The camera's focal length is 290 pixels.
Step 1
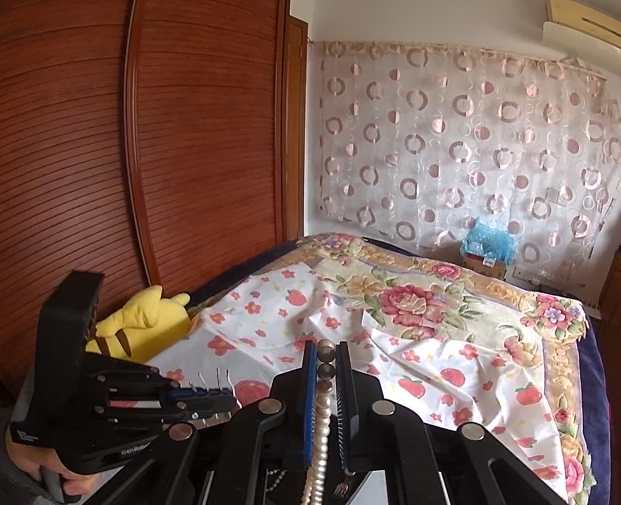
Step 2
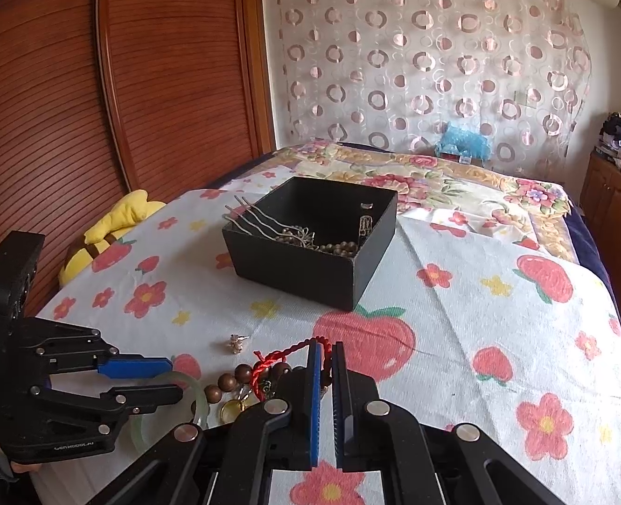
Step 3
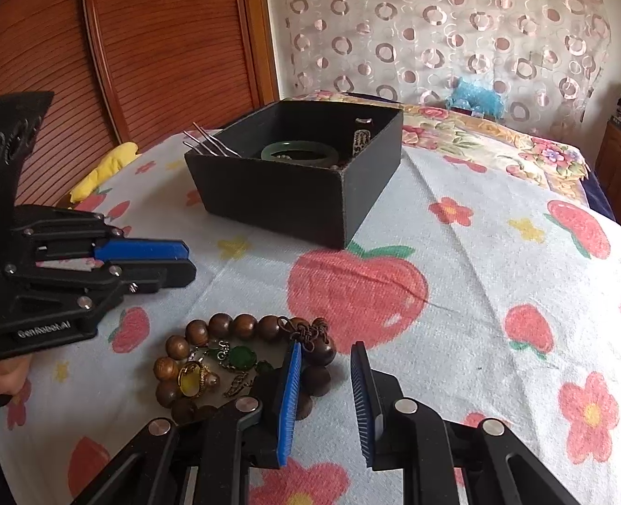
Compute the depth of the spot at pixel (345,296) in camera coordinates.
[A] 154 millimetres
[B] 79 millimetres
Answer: A
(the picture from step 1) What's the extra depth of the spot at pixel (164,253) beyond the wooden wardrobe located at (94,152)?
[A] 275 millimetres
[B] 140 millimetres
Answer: A
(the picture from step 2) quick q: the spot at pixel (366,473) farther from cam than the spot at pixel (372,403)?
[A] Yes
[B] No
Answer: A
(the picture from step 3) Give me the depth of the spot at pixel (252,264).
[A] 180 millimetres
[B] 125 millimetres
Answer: A
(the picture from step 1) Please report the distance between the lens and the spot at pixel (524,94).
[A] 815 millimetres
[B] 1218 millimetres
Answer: B
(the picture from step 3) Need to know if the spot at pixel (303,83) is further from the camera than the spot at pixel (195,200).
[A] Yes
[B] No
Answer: A
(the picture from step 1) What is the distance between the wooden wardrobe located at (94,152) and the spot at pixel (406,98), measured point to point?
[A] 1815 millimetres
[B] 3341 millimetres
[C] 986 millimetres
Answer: A
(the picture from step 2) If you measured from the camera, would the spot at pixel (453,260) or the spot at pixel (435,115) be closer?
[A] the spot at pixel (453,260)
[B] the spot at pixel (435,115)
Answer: A
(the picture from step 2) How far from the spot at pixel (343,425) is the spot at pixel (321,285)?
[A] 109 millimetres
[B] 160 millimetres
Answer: B
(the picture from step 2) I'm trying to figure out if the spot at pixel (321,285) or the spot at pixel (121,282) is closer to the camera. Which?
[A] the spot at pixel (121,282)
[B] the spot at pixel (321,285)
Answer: B
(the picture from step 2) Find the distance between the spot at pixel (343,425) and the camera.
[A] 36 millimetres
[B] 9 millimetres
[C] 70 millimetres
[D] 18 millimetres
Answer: C
